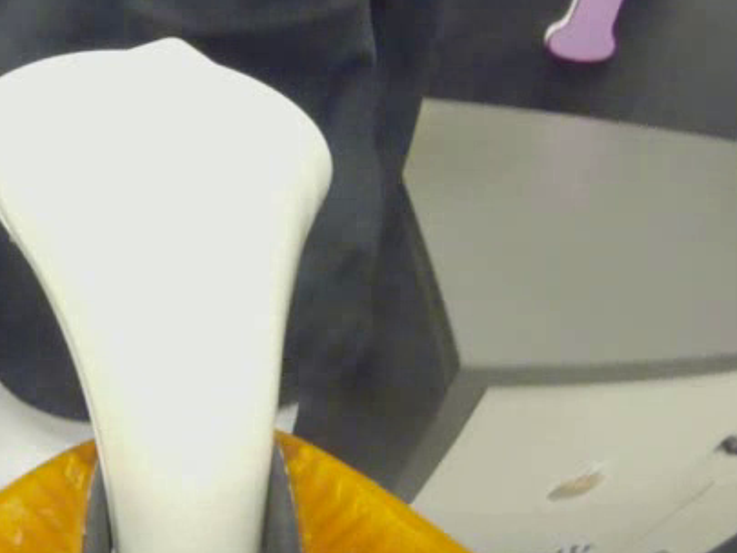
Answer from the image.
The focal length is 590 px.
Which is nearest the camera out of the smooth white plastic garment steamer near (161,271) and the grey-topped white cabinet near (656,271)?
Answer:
It looks like the smooth white plastic garment steamer is nearer.
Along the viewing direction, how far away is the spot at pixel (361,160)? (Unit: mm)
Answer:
Depth: 259 mm.
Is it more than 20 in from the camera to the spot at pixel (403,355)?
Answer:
no
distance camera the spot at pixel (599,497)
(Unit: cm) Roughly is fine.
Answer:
It's roughly 29 cm from the lens.
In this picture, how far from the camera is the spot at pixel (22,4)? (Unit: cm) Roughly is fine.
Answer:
Approximately 17 cm.
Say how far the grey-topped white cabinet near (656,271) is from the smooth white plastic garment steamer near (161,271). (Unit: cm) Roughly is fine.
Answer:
Around 24 cm, point to point.
